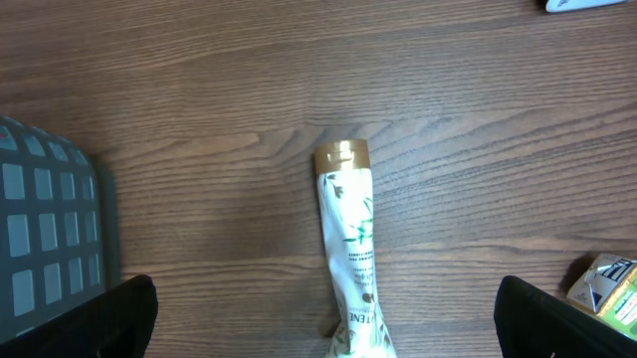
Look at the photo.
The lateral shift required before the jaws line up with the tube located at (348,250) is 0.9 inches to the right.
From where the picture was taken, the tube located at (348,250) is about 10.3 inches away.
